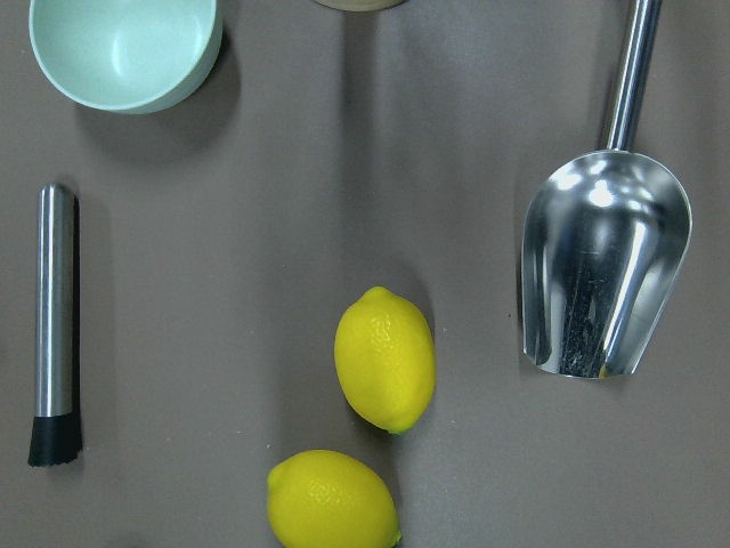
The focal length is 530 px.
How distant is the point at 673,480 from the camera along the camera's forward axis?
1.146 feet

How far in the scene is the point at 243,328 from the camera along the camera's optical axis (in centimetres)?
39.1

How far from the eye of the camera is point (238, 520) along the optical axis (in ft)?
1.268

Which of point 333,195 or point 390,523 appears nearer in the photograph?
point 390,523

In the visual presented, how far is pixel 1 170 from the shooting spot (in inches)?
16.59

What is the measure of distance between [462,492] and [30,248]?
37.7cm

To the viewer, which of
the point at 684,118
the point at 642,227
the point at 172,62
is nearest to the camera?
the point at 642,227

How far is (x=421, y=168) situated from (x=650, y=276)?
16.5cm

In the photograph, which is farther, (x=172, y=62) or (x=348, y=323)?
(x=172, y=62)

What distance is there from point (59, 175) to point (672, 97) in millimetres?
455

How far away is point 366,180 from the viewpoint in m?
0.383

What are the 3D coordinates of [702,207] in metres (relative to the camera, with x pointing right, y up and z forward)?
(0.225, 0.044, 0.352)

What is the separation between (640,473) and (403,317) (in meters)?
0.194

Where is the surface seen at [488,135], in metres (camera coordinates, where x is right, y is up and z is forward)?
(0.086, 0.097, 0.373)

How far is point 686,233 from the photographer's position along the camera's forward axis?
31.6cm

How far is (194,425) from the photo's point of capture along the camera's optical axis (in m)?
0.393

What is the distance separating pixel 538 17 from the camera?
371 mm

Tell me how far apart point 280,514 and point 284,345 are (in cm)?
11.4

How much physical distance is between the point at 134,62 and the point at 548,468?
422 mm

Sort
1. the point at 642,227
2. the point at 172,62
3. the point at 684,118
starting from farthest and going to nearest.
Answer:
1. the point at 172,62
2. the point at 684,118
3. the point at 642,227

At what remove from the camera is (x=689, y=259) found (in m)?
0.353

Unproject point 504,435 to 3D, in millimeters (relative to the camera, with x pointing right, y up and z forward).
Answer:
(96, -113, 365)

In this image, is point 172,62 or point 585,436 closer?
point 585,436
